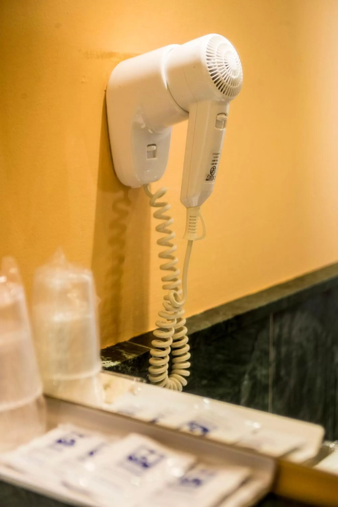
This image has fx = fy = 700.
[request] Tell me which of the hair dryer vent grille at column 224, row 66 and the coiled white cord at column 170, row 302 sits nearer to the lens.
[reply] hair dryer vent grille
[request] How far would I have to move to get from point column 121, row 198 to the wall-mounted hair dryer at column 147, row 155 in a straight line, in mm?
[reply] 70
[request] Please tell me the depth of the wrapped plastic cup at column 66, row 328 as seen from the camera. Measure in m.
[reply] 0.752
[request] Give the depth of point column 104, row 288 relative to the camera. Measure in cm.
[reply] 92.4
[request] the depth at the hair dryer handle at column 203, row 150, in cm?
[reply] 85.0
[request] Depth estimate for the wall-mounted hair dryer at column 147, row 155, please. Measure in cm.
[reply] 90.5
